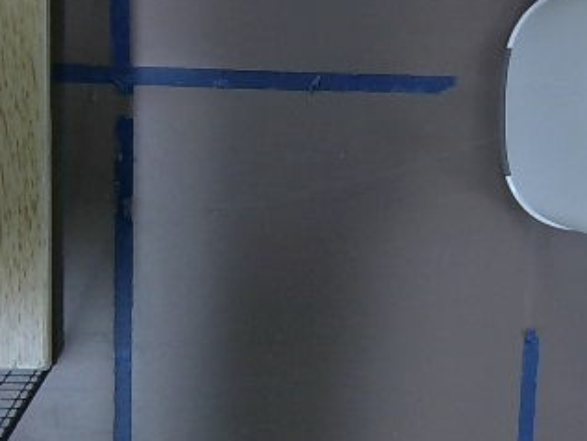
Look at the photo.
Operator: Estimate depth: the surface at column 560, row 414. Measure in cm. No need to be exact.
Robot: 51 cm
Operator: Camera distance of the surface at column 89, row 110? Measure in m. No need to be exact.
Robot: 0.46 m
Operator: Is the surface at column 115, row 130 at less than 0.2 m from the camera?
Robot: no
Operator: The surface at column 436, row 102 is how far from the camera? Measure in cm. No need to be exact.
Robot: 48 cm
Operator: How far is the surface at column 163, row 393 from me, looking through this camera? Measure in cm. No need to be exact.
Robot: 49 cm
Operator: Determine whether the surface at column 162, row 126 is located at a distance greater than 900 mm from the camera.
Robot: no
